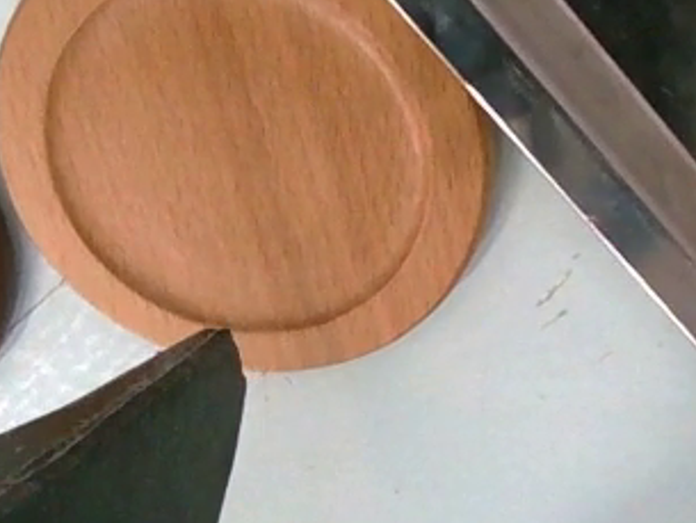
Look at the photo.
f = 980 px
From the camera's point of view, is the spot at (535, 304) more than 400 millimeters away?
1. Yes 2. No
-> 2
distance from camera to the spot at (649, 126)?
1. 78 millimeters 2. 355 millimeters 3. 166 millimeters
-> 3
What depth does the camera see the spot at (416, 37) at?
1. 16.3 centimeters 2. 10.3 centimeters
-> 1
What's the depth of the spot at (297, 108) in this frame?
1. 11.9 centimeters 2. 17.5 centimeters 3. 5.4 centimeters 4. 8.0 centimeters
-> 2
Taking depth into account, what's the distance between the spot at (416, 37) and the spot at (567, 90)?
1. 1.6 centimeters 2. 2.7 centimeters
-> 2
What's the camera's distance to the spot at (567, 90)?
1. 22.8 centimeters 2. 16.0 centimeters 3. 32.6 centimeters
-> 2
